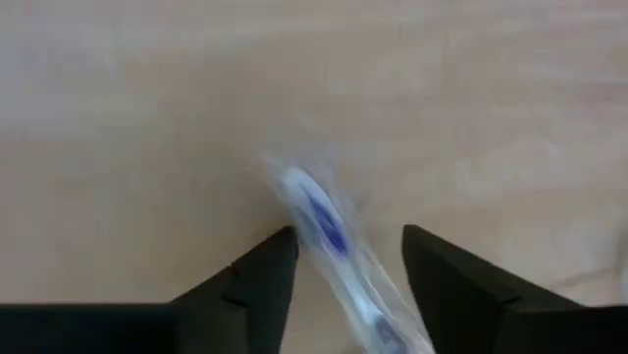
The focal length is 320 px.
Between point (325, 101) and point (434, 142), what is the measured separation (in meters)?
0.04

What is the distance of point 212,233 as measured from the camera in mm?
94

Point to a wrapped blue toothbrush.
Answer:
[329,231]

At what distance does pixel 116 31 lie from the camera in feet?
0.27

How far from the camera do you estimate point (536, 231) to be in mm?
113

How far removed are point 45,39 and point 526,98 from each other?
0.465 feet

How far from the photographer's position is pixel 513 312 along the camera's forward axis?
5.4cm

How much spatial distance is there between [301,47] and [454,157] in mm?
59

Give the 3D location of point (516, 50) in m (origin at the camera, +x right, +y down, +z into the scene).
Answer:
(0.065, -0.042, 0.103)

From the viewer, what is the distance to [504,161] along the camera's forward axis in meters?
0.11

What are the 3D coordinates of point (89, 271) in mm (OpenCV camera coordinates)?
(-63, 26, 88)

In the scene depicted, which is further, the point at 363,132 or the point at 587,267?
the point at 587,267

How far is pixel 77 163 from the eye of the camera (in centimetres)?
8.4

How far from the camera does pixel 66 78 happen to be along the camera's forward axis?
0.08 m

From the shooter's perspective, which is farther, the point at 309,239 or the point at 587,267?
the point at 587,267

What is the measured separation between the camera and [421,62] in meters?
0.10

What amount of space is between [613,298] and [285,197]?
140 millimetres
